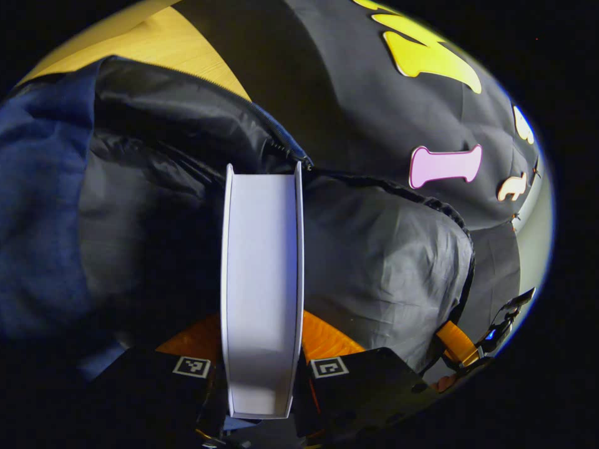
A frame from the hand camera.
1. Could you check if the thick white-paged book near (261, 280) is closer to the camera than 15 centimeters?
yes
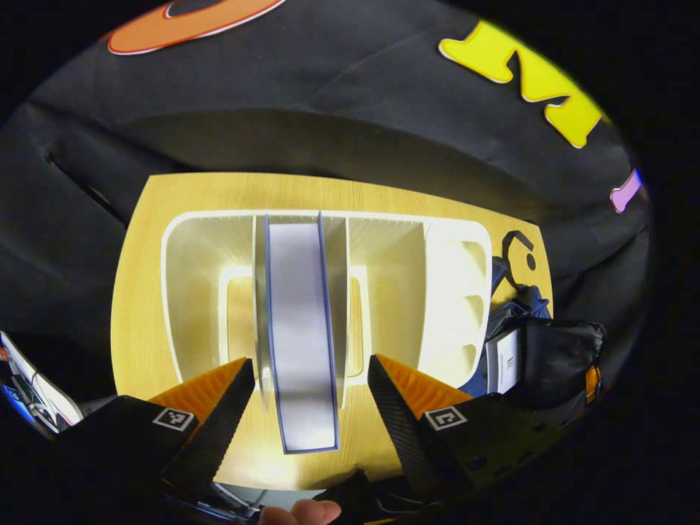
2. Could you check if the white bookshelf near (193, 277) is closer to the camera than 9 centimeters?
no
